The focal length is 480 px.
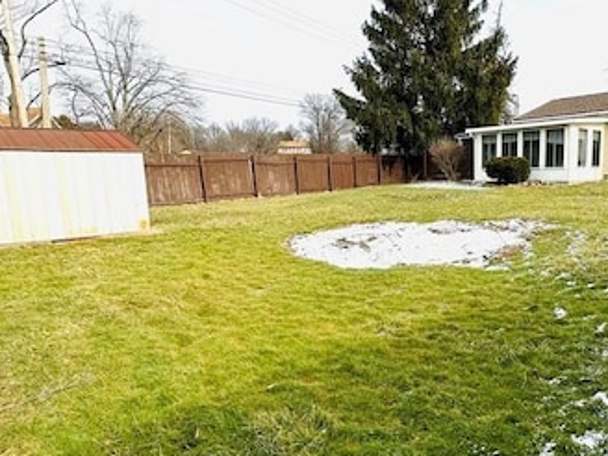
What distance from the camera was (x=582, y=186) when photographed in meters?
13.3

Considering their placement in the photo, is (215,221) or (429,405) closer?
(429,405)

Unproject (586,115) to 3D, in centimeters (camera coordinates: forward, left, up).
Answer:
(1625, -1044, 416)

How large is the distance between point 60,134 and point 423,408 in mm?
8386

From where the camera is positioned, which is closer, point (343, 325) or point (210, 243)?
point (343, 325)

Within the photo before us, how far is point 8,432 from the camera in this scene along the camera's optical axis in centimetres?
331

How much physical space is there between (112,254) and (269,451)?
591cm

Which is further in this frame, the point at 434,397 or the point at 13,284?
the point at 13,284

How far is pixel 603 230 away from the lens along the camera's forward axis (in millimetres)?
7059

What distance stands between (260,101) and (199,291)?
2790 centimetres

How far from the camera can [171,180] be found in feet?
53.9

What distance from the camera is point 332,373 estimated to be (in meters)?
3.64

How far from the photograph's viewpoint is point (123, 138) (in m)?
10.1

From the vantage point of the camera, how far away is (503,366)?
11.3 feet

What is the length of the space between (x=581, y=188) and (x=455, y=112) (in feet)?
34.6

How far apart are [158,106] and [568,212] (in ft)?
101

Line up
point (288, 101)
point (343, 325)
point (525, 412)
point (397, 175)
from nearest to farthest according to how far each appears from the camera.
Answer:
point (525, 412)
point (343, 325)
point (397, 175)
point (288, 101)

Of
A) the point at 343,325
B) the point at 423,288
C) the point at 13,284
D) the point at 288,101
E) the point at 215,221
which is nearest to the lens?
the point at 343,325

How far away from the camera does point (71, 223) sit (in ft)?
30.7

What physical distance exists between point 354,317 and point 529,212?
20.9ft

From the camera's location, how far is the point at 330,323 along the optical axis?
4.62 m

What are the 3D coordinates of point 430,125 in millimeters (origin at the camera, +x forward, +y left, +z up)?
(22330, -6174, 4878)

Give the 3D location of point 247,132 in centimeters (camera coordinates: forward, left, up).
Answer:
(5374, 533, 1005)
